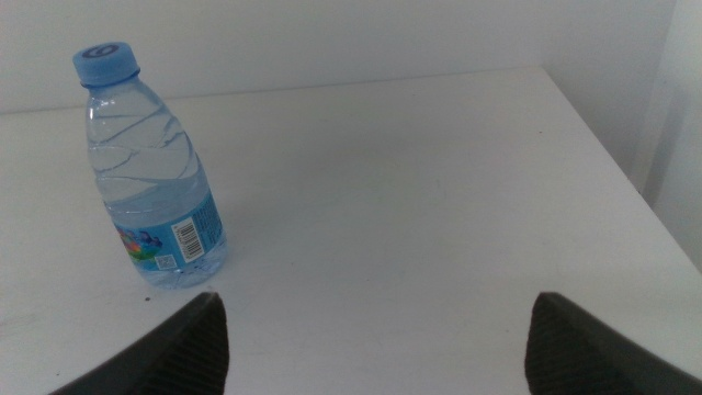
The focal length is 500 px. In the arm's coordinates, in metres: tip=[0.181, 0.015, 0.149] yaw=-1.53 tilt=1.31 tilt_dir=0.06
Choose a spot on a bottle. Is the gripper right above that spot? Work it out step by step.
Bottle: at (145, 160)
Going straight down, the gripper lands: below the image
Error right in the image ≈ -0.134 m
Error up in the image ≈ 0.178 m
Image right, in the arm's axes = (cos(yaw), sin(yaw)) = (cos(-1.53), sin(-1.53)) = (0.041, -0.999)
Image up, in the arm's axes = (-sin(yaw), cos(yaw)) = (0.999, 0.041)
Move = error right × image right + error up × image up = -0.134 × (0.041, -0.999) + 0.178 × (0.999, 0.041) = (0.172, 0.141) m
Goal = tip + move = (0.181, 0.015) + (0.172, 0.141) = (0.353, 0.156) m
Length of the move = √(0.172² + 0.141²) = 0.222 m
Lined up (within 0.02 m)? 0.222 ≥ 0.02, so no
